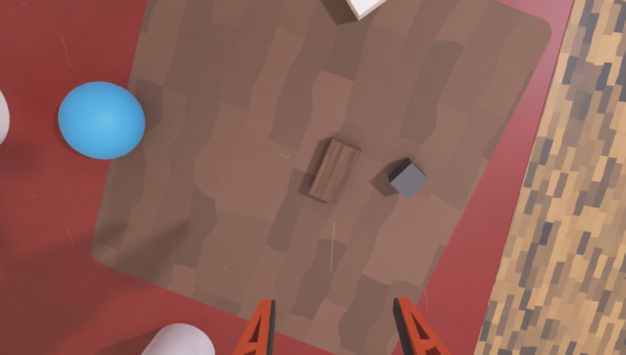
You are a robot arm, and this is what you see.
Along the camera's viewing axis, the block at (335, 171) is 36.3 cm out.
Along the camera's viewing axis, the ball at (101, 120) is 32.6 cm out.
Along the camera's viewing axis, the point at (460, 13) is 33.8 cm out.
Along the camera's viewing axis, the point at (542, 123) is 95.1 cm out.
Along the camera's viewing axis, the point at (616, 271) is 102.1 cm out.
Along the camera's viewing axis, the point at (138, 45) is 37.2 cm out.
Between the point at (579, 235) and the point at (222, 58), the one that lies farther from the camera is the point at (579, 235).
